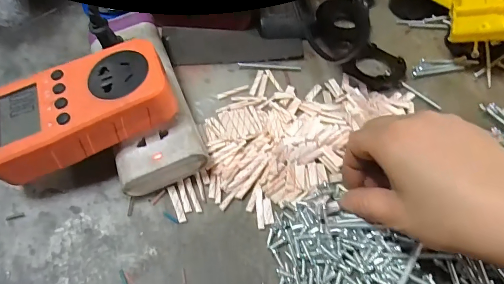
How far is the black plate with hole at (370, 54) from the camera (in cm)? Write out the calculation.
Edge pixels: (355, 56), (399, 86)
Actual size: about 5.2 cm
Apparent size = sqrt((399 - 355)^2 + (86 - 56)^2) = 53 px
Focal length: about 360 px
Depth = focal length * actual size / apparent size = 360 * 5.2 / 53 = 35.3 cm
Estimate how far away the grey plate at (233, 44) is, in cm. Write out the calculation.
Edge pixels: (165, 45), (303, 45)
Actual size: about 14.1 cm
Apparent size = 303 - 165 = 138 px
Depth = focal length * actual size / apparent size = 360 * 14.1 / 138 = 36.8 cm
